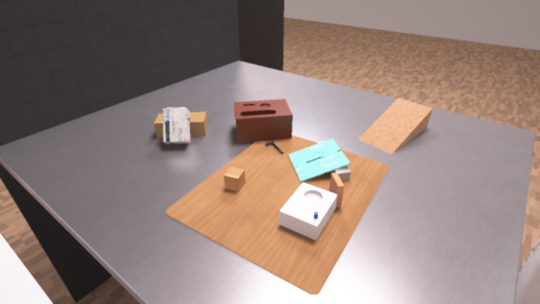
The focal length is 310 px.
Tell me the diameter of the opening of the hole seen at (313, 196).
Approximately 0.035 m.
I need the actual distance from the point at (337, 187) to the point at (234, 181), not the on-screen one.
Approximately 0.197 m.
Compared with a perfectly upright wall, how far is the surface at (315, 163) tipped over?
Approximately 74°.
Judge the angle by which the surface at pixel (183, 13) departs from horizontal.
Approximately 90°.
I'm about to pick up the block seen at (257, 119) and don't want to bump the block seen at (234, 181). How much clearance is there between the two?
Approximately 0.147 m.
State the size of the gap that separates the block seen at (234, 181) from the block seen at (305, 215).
Approximately 0.114 m.
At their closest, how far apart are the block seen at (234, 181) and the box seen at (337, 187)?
Approximately 0.172 m.
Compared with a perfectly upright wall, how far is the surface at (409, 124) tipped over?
Approximately 73°.
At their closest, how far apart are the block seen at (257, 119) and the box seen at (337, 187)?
Approximately 0.223 m.
